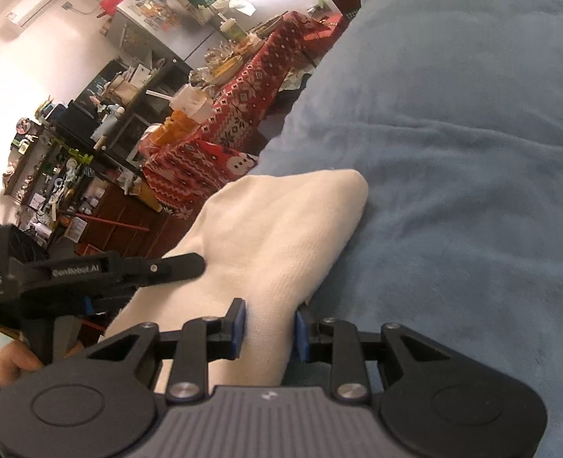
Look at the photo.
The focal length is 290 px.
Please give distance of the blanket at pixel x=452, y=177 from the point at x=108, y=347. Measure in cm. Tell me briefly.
~22.3 cm
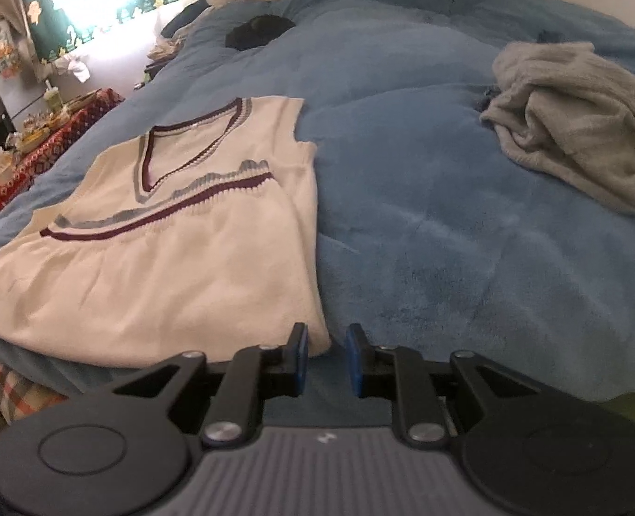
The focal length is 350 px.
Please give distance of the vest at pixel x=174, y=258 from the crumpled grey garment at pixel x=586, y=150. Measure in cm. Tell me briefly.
~32.0 cm
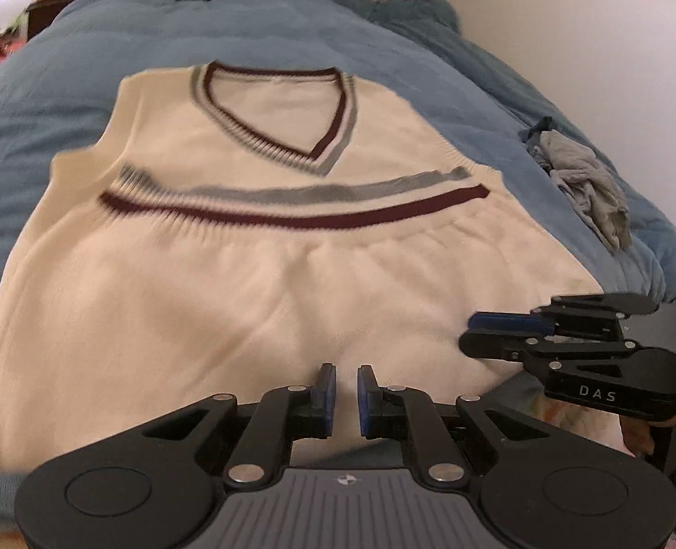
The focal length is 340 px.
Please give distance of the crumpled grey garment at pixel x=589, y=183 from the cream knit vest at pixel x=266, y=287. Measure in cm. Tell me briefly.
~48.5 cm
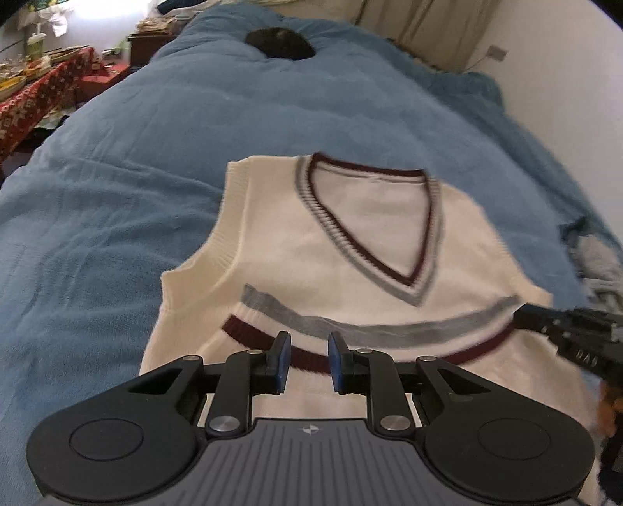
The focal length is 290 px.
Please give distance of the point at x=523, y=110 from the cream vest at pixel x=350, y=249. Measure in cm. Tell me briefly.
~157.2 cm
